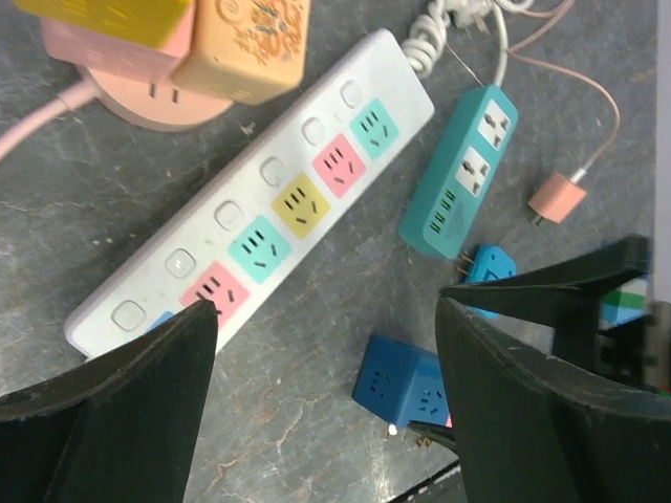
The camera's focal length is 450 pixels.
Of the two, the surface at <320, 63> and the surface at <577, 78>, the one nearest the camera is the surface at <320, 63>.
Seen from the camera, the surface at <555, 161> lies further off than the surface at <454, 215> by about 0.122 metres.
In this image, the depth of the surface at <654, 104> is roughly 0.623 metres.
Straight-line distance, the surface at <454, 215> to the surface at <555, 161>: 0.203 metres.
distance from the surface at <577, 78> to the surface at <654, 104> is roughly 0.192 metres
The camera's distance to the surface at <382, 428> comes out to 0.413 metres.
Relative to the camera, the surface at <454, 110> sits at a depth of 0.419 metres.
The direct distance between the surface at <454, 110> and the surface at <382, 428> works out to 0.299 metres.
